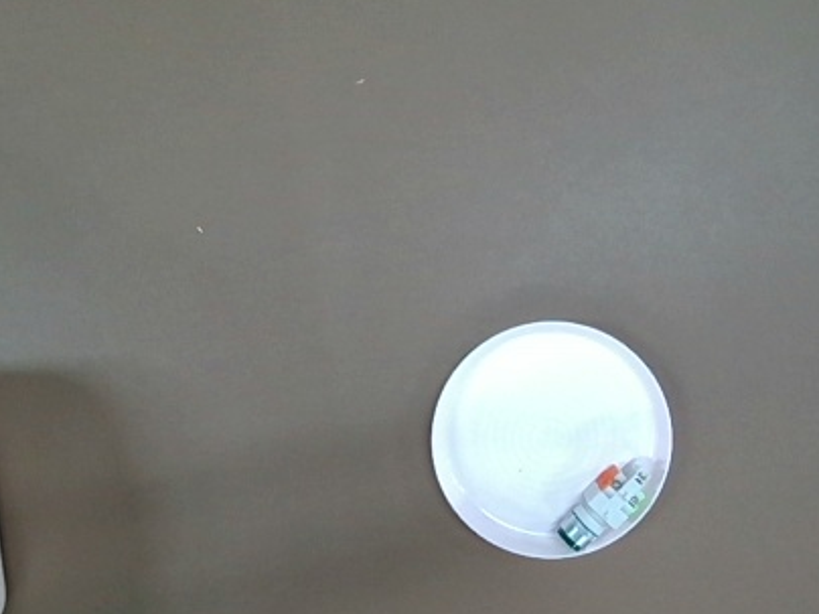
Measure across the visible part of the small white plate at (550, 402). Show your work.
Physical size ≈ 18.5 cm
Edge pixels: (432, 440), (672, 440)
Size in the image = 672 - 432 = 240 px
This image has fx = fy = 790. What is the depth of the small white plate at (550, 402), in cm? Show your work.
Distance from the camera = focal length × physical size / size in the image = 790 × 18.5 / 240 = 60.9 cm
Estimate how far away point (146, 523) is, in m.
0.64
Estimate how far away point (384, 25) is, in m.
0.58
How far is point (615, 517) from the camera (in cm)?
59.1
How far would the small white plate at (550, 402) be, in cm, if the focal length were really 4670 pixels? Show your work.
Distance from the camera = focal length × physical size / size in the image = 4670 × 18.5 / 240 = 360.0 cm
